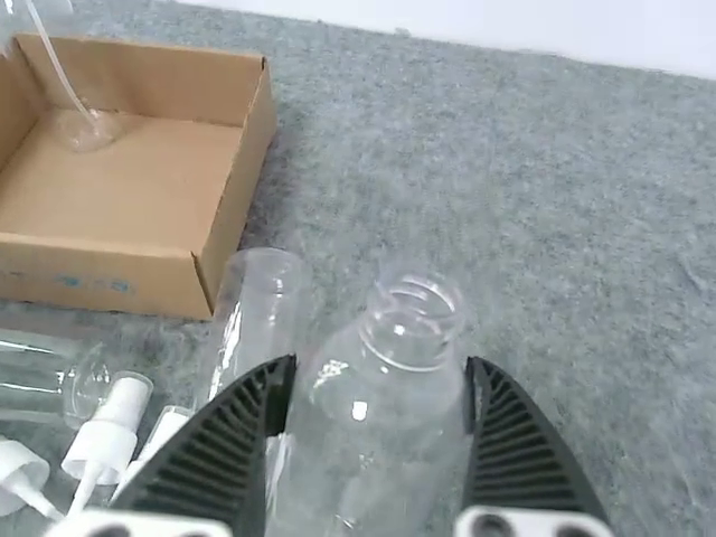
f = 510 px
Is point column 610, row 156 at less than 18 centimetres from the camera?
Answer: no
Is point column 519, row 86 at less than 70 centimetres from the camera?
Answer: yes
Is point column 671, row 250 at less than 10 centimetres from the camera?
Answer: no
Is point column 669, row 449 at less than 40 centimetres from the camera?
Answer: yes
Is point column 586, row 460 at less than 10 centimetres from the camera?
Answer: no
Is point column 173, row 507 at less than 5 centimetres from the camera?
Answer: no
